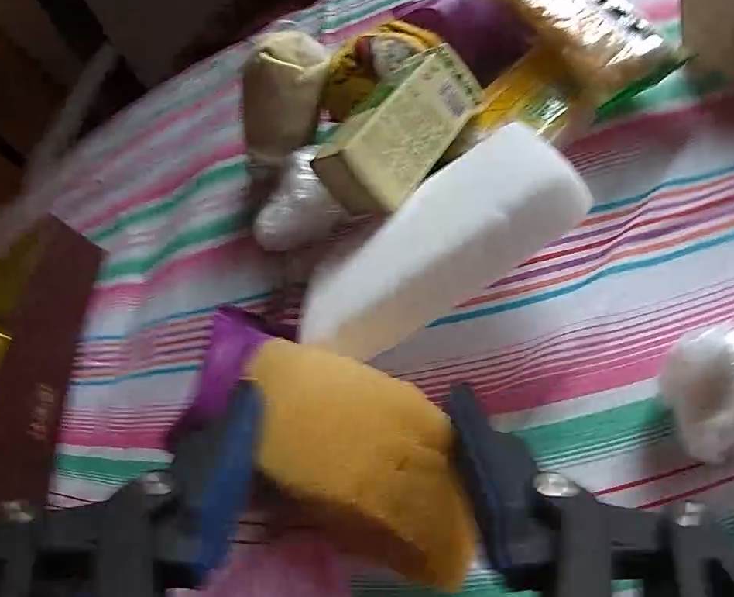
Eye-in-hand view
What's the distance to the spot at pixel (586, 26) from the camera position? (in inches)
around 6.3 in
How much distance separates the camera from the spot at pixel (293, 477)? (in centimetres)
around 10.4 cm
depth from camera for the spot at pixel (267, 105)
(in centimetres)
around 20.5 cm
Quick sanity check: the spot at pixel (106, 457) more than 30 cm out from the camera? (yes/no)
no
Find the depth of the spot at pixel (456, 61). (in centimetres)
around 16.8 cm
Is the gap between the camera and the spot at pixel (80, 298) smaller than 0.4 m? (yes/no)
yes
